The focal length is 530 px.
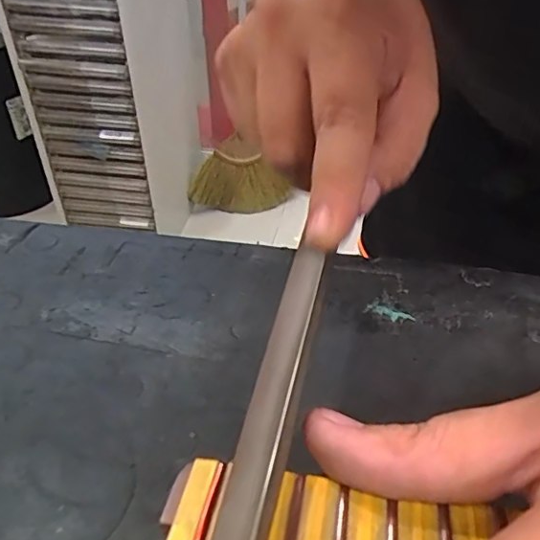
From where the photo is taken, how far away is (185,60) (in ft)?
4.802

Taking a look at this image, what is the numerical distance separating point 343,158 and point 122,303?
106mm

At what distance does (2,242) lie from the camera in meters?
0.246

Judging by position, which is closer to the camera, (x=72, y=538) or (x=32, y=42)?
(x=72, y=538)

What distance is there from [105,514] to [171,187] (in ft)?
4.671

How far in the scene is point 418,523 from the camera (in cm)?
11.8

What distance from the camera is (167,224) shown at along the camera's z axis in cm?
148.5

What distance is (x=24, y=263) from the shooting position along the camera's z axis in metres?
0.234

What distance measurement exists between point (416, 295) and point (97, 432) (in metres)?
0.133

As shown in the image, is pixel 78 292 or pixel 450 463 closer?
pixel 450 463

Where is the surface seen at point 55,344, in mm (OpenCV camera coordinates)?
(-78, 27, 197)

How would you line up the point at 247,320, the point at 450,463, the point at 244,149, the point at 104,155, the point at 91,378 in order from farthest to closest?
the point at 244,149 > the point at 104,155 > the point at 247,320 > the point at 91,378 > the point at 450,463

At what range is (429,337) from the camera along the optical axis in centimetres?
20.0

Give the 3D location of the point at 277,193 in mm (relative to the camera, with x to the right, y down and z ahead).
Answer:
(25, -238, 1671)

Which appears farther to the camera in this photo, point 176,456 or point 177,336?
point 177,336

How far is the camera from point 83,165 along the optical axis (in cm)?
134.4

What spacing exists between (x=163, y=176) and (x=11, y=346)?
1.302 meters

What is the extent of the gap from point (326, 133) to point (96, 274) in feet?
0.383

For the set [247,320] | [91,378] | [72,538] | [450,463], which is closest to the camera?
[450,463]

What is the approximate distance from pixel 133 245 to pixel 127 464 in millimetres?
112

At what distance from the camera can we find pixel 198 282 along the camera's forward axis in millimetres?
227

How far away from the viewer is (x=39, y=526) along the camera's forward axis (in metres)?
0.146

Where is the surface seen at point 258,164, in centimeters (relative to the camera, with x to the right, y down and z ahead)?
(-3.1, -31.8, 161.2)
